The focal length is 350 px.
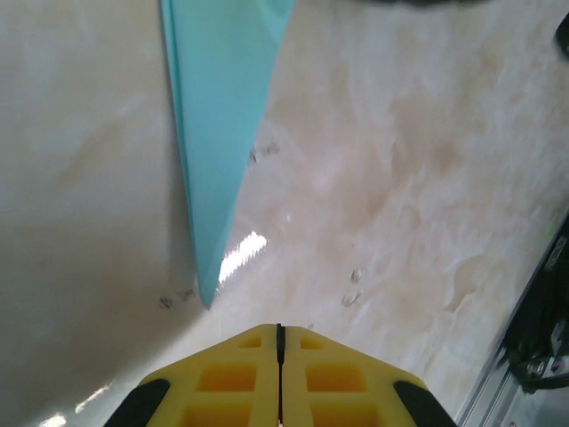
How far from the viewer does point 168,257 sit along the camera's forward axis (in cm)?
10.2

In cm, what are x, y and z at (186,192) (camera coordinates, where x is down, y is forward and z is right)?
(-0.7, 10.3, -2.7)

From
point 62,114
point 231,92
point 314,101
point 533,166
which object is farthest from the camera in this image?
point 533,166

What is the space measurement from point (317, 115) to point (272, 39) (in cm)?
3.1

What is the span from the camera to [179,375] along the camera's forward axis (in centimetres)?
6.5

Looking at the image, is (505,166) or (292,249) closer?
(292,249)

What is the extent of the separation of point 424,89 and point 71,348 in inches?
6.94

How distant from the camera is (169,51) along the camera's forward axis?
0.315 feet

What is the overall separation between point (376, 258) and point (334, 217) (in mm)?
34

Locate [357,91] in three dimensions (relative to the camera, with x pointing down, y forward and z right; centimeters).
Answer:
(-5.1, 14.2, 3.2)

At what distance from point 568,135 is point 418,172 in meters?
0.226

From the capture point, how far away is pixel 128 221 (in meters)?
0.095

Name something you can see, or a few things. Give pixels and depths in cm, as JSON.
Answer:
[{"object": "paper plane", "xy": [222, 116], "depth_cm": 10.8}]

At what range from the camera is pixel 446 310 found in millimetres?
202

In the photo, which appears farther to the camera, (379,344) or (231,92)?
(379,344)

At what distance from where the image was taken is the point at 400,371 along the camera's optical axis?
0.067 metres

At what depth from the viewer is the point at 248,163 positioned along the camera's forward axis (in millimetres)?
115

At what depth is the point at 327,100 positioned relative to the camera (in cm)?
13.3
